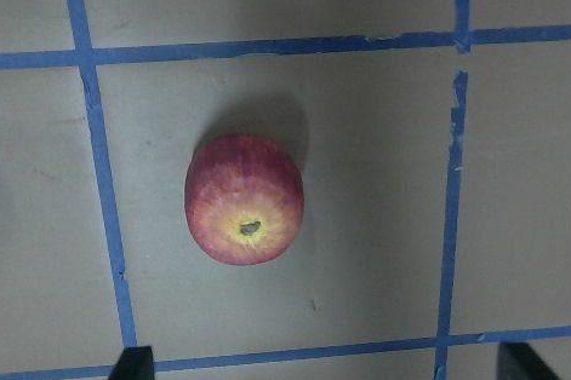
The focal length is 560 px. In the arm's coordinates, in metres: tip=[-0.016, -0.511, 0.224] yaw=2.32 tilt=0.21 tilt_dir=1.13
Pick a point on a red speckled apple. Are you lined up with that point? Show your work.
Red speckled apple: at (244, 200)
Where the gripper would land: (276, 159)
Gap right in the picture ≈ -0.021 m
Gap up in the picture ≈ -0.016 m
Picture right, in the arm's axes = (cos(yaw), sin(yaw)) = (cos(2.32), sin(2.32)) = (-0.681, 0.732)
Picture up, in the arm's axes = (-sin(yaw), cos(yaw)) = (-0.732, -0.681)
Move = gap right × picture right + gap up × picture up = -0.021 × (-0.681, 0.732) + (-0.016) × (-0.732, -0.681) = (0.026, -0.004) m
Target = tip + move = (-0.016, -0.511) + (0.026, -0.004) = (0.010, -0.515) m
Distance to move = √(0.026² + (-0.004)²) = 0.026 m
Lined up (within 0.02 m)? 0.026 ≥ 0.02, so no
